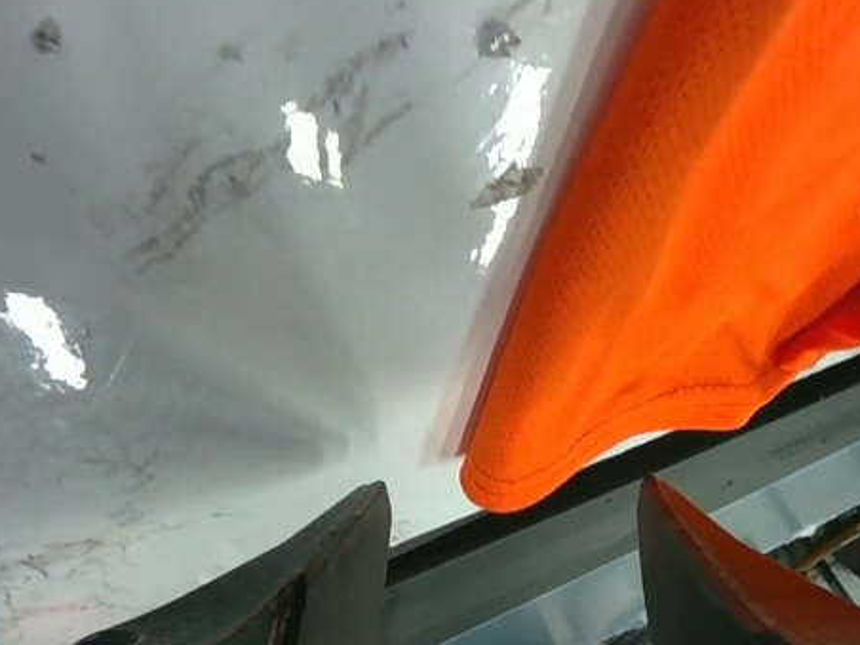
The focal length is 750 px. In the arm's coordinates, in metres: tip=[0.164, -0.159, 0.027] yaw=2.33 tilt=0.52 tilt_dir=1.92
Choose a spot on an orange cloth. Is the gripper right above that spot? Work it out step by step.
Orange cloth: at (851, 149)
Spot straight below the gripper: (466, 422)
Error right in the image ≈ 0.081 m
Error up in the image ≈ 0.042 m
Image right, in the arm's axes = (cos(yaw), sin(yaw)) = (cos(2.33), sin(2.33)) = (-0.688, 0.725)
Image up, in the arm's axes = (-sin(yaw), cos(yaw)) = (-0.725, -0.688)
Move = error right · image right + error up · image up = 0.081 · (-0.688, 0.725) + 0.042 · (-0.725, -0.688) = (-0.086, 0.030) m
Goal = tip + move = (0.164, -0.159) + (-0.086, 0.030) = (0.078, -0.129) m
Distance to move = √((-0.086)² + 0.030²) = 0.091 m
Lined up (within 0.02 m)? 0.091 ≥ 0.02, so no
